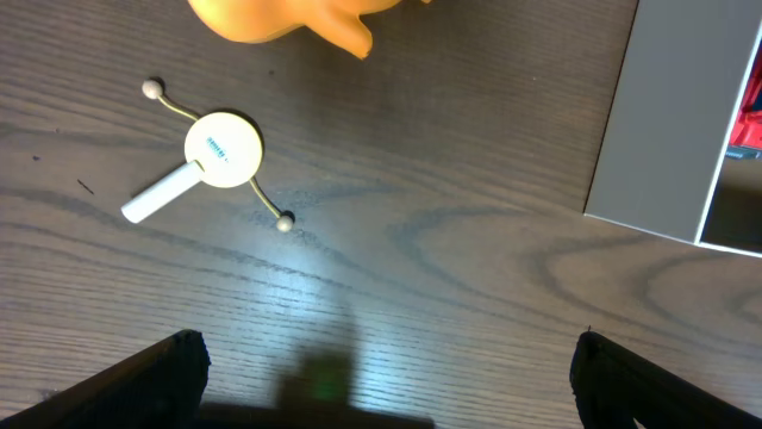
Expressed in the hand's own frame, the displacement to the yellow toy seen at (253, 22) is 7.1 cm left, 7.4 cm up and 16.4 cm forward.
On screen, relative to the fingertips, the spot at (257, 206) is higher.
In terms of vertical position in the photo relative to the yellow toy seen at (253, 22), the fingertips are further down.
